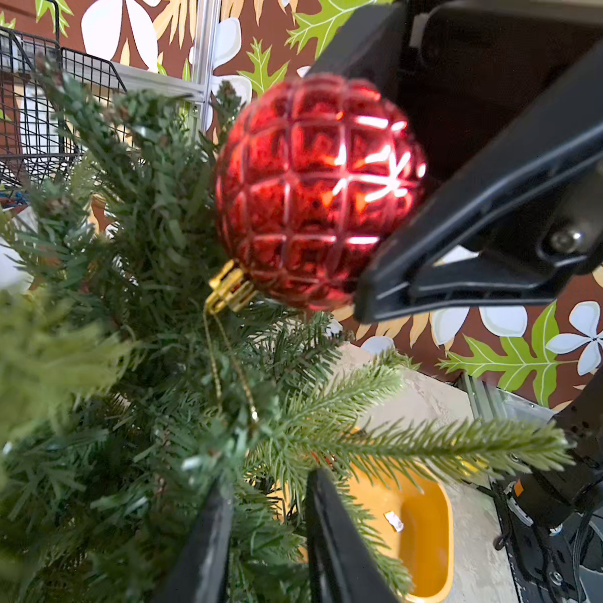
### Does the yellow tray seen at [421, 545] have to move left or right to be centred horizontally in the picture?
left

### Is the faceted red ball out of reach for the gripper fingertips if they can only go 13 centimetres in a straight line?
no

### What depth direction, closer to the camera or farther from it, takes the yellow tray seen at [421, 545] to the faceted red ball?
closer

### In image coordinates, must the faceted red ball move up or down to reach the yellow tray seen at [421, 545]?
down

